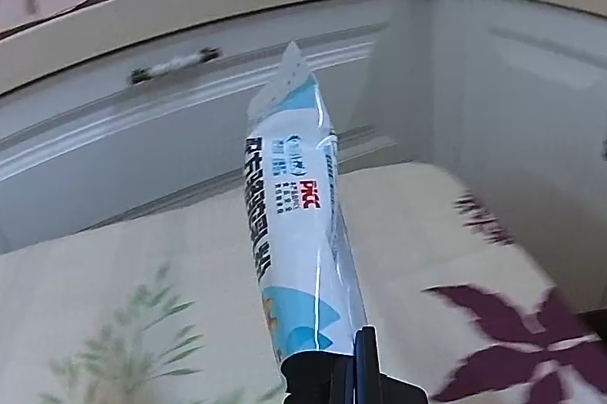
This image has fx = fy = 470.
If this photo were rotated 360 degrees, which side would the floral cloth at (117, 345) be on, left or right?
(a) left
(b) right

(a) left

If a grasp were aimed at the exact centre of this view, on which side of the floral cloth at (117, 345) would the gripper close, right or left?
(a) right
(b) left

(a) right

